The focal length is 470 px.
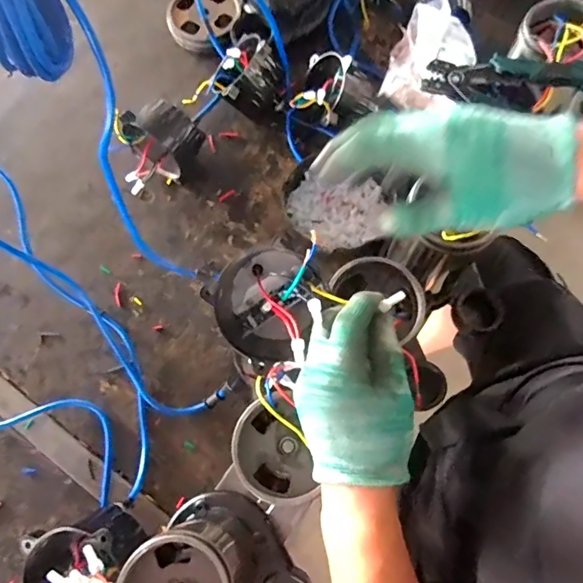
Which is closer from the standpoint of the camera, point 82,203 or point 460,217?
point 460,217

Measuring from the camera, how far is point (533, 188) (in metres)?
0.282

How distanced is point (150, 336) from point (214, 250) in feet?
0.456

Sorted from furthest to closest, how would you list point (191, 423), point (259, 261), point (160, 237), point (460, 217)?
point (160, 237) → point (191, 423) → point (259, 261) → point (460, 217)

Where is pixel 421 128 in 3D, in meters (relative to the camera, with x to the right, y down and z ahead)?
(0.081, -0.102, 0.290)

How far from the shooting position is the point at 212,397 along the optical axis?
56.0 centimetres

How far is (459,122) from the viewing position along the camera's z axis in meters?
0.288

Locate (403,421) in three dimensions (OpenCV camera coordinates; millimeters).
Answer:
(77, 89, 318)

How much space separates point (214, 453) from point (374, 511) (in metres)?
0.280

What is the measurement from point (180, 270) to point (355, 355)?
1.080 feet

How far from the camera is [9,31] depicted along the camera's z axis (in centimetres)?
33.7

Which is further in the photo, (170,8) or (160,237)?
(170,8)

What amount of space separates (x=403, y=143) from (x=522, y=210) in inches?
3.36

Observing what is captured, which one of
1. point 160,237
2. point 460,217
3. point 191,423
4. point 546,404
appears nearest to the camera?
point 460,217

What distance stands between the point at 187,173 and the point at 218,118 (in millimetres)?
118

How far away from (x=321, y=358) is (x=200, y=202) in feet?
1.299

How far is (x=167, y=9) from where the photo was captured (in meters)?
0.724

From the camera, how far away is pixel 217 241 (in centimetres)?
62.8

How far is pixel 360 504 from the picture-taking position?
314mm

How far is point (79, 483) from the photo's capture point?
54.5 centimetres

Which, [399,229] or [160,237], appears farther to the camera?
[160,237]

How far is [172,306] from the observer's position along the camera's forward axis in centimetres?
60.7

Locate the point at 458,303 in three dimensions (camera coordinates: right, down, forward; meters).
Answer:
(0.207, 0.015, 0.575)
